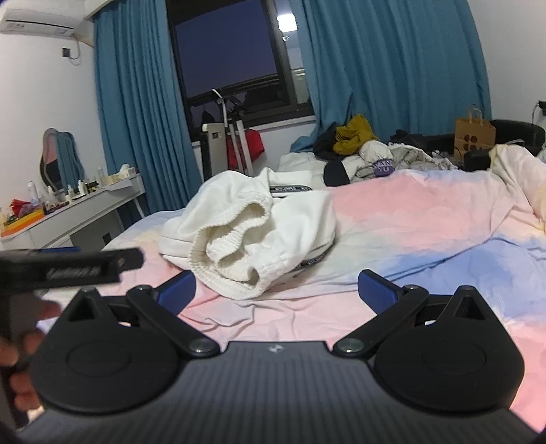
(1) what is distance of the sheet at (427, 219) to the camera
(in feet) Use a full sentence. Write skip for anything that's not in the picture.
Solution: The sheet at (427, 219) is at a depth of 1.6 ft.
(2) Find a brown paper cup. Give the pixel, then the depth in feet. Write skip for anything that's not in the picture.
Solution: skip
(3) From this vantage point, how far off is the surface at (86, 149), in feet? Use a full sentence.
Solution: In this image, the depth of the surface at (86, 149) is roughly 5.4 ft.
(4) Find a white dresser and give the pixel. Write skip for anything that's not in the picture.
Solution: (75, 219)
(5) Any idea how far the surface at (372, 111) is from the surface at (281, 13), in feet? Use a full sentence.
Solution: A string stretched from the surface at (372, 111) to the surface at (281, 13) would measure 3.4 ft.
